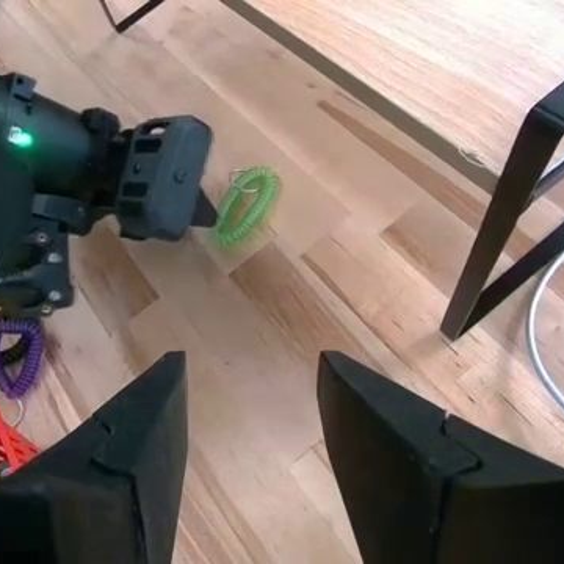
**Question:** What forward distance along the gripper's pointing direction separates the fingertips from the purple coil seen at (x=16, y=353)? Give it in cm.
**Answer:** 21.6

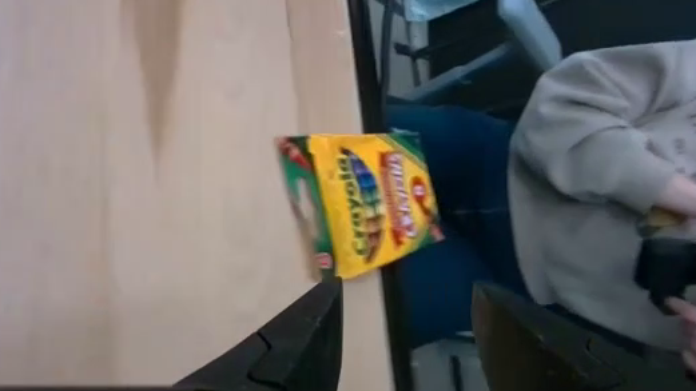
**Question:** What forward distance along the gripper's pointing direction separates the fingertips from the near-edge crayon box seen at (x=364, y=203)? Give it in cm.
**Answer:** 11.4

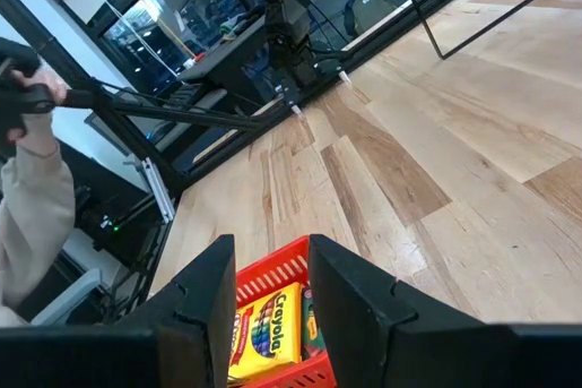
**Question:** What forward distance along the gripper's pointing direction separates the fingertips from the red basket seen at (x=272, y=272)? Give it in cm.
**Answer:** 17.0

